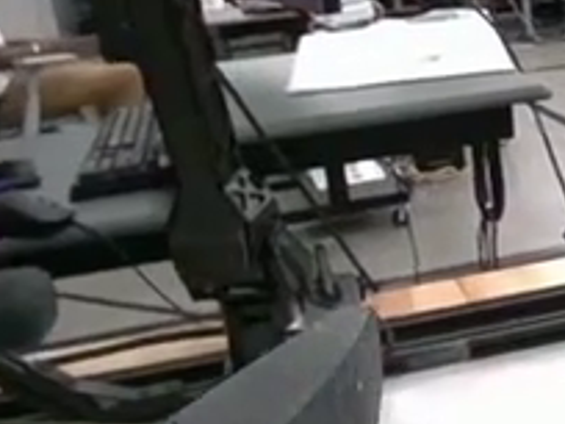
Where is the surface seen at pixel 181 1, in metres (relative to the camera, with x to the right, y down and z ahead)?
(-0.062, -0.138, 0.615)

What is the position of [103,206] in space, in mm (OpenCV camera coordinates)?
(-217, -8, 1226)

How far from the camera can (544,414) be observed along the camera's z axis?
64.8 centimetres

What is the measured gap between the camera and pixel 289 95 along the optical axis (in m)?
1.265

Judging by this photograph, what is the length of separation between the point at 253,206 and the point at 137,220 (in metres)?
0.499

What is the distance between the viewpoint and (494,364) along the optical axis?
0.738 meters

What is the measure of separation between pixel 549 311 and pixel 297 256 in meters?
0.248

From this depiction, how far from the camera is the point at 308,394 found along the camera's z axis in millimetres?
88

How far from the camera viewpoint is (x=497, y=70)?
123.8 cm

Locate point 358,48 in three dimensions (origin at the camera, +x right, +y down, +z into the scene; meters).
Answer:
(0.123, -0.258, 1.419)

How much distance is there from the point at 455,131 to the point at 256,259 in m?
0.575

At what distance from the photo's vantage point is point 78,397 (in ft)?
2.452

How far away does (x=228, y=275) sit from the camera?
0.686m

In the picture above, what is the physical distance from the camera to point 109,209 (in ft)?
3.962

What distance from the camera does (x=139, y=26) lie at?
623mm

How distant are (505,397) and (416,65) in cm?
71.2
